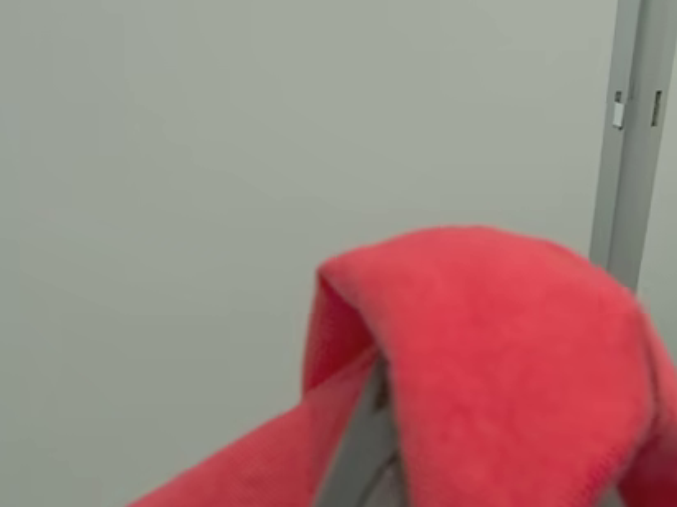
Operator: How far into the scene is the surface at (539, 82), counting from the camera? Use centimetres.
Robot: 68.8cm.
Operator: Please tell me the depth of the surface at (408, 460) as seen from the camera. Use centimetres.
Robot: 7.3cm.
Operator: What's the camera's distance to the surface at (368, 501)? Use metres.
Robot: 0.073m.
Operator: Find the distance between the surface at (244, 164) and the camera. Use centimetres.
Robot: 59.4cm.
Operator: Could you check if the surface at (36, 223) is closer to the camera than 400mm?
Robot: Nope.
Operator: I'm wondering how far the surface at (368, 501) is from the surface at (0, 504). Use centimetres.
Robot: 60.1cm.
